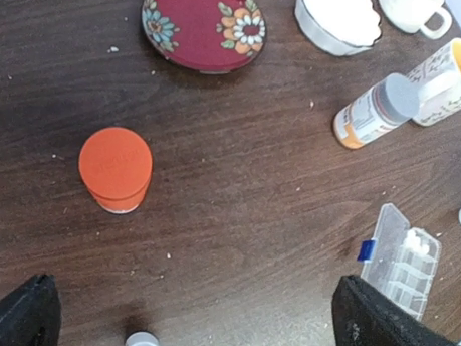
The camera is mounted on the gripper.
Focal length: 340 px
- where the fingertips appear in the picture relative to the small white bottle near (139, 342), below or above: Above.
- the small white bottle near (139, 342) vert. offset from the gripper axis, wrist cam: Down by 0.199 metres.
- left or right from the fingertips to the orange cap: Left.
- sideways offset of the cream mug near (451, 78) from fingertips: Right by 0.322 metres.
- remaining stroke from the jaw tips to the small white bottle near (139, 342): 0.091 metres.
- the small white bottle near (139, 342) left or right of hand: Left.
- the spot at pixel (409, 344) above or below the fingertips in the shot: Below.
